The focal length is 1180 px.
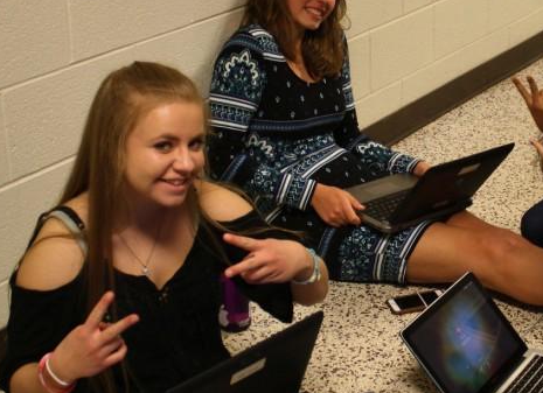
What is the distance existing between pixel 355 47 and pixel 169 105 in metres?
1.61

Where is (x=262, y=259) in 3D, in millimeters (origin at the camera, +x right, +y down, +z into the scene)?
(-14, 94, 1765)

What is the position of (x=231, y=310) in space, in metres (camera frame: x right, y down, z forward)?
(-0.08, 0.24, 2.47)

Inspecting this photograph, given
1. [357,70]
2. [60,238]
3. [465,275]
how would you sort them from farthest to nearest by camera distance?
1. [357,70]
2. [465,275]
3. [60,238]

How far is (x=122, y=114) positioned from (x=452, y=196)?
1143mm

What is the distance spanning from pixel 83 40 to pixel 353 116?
2.48ft

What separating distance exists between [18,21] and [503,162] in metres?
1.66

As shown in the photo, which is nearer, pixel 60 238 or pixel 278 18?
pixel 60 238

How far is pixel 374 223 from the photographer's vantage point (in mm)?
2623

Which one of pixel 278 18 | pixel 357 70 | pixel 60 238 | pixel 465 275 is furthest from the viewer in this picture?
pixel 357 70

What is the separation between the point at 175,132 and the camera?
68.4 inches

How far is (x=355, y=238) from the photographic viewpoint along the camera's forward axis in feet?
8.74

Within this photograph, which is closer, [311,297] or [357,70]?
[311,297]

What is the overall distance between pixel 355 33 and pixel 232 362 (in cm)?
173

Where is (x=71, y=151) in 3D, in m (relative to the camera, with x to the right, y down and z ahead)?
(-0.41, -0.09, 2.45)

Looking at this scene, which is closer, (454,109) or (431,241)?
(431,241)

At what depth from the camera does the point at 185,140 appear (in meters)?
1.75

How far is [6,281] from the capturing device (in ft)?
7.73

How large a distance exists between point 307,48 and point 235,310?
2.18 feet

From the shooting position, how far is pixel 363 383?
7.53 ft

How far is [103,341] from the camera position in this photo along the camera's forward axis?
5.25ft

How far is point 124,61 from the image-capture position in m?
2.51

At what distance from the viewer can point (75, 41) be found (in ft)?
7.79
